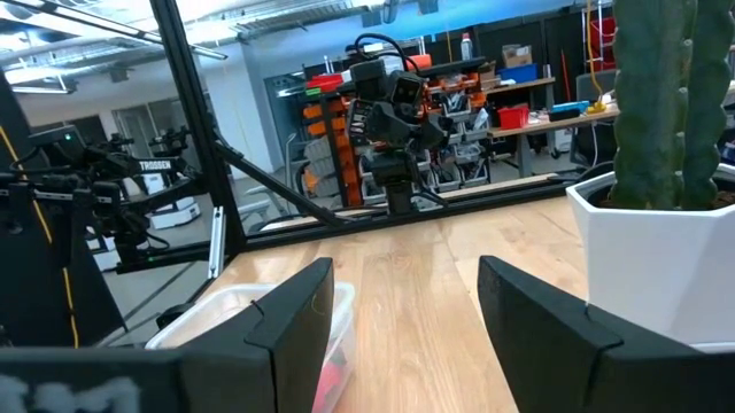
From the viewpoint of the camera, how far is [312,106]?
2700 mm

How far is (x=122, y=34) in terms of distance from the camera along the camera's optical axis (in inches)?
170.54

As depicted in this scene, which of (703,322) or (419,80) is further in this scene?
(419,80)

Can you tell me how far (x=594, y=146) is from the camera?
98.59 inches

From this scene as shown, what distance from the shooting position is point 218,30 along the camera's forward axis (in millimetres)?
4798

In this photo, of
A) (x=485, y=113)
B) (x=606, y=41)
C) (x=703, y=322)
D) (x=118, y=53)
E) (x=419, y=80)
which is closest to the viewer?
(x=703, y=322)

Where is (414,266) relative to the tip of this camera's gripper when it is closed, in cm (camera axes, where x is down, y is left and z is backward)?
(6.9, -5.7, -44.9)

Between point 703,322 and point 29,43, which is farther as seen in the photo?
point 29,43

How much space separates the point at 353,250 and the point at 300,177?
277.2 cm

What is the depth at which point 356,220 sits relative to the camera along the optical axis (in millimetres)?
760

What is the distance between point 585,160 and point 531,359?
3.090 m

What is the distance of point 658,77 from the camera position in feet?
0.870

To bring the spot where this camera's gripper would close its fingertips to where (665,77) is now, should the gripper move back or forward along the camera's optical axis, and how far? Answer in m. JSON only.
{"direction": "forward", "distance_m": 0.153}

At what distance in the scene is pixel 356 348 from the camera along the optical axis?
39.6 centimetres

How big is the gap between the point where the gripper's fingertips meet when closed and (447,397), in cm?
24.8

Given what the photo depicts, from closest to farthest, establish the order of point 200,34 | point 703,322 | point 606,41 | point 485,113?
point 703,322
point 485,113
point 606,41
point 200,34

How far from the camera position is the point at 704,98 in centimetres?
26.1

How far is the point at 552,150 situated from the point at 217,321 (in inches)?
164.65

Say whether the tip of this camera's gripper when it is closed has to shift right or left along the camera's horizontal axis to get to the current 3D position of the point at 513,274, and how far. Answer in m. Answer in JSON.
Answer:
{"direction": "right", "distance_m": 0.025}

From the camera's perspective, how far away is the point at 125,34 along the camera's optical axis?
4.328 meters

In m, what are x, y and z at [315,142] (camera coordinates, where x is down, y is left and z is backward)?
(-0.486, 0.397, -2.766)

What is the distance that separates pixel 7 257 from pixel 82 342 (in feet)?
2.059

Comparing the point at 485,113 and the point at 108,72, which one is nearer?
the point at 485,113

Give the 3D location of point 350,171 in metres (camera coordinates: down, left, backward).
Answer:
(-0.269, 0.130, -2.728)

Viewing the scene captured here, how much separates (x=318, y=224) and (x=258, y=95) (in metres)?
4.677

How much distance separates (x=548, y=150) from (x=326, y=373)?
4.213m

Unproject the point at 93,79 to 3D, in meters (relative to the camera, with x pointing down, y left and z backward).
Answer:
(-1.557, 3.332, -4.456)
